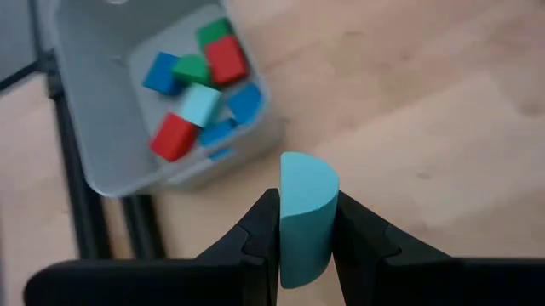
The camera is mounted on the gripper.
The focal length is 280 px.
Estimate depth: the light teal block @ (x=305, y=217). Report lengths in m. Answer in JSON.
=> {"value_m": 0.075}
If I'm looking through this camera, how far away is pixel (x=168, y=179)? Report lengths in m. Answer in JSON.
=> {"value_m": 0.198}
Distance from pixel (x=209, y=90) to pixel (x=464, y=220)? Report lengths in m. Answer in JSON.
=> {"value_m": 0.228}
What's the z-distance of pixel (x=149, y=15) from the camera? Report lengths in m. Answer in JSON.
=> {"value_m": 0.279}
